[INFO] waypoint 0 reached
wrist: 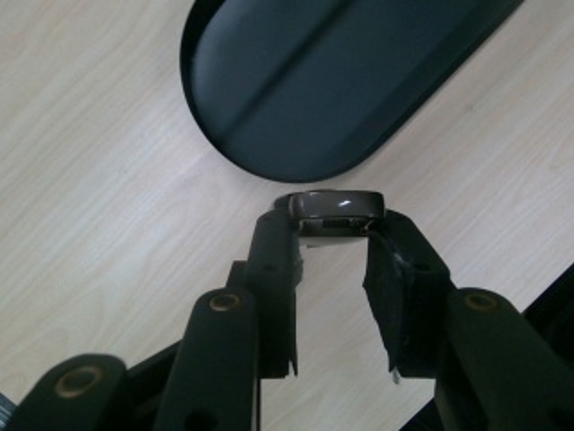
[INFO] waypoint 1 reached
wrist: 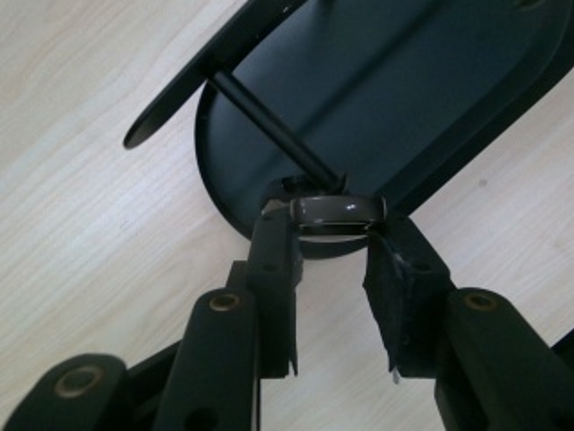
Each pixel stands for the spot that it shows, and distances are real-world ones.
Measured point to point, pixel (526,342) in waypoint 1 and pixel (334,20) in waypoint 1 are 24.3cm apart.
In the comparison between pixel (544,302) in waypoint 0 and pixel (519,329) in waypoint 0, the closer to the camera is pixel (519,329) in waypoint 0.
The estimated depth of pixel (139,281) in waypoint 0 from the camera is 29.4cm.
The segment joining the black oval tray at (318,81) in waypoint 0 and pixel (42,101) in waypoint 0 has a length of 19.7cm.
